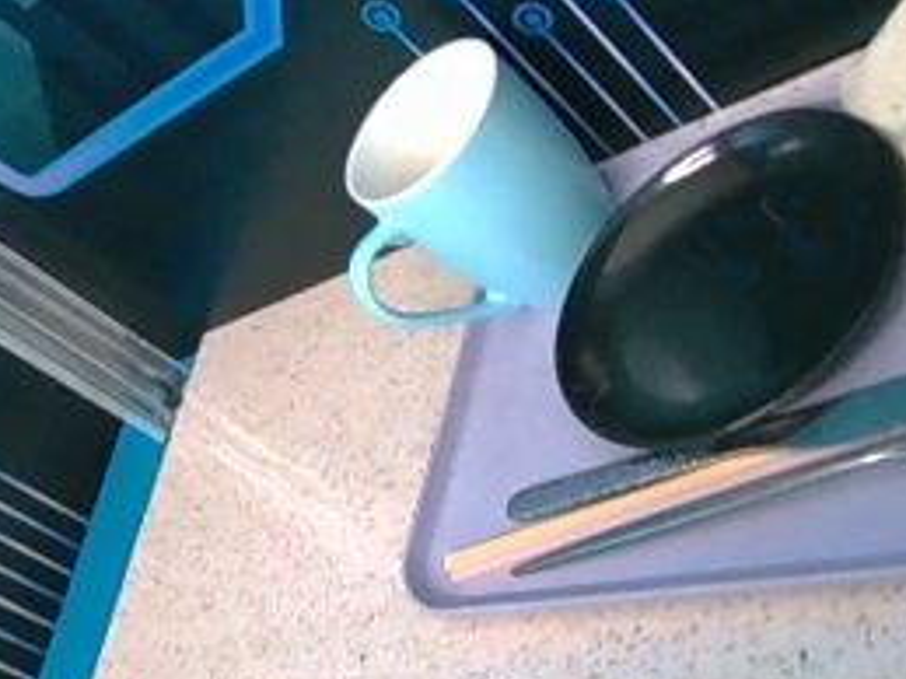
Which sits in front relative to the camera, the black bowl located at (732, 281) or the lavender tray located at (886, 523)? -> The lavender tray
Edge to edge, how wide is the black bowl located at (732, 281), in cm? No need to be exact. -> Around 15 centimetres
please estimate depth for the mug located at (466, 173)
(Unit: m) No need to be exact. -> Around 0.55 metres
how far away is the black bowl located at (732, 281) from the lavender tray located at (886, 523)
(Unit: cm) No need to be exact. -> Around 13 centimetres
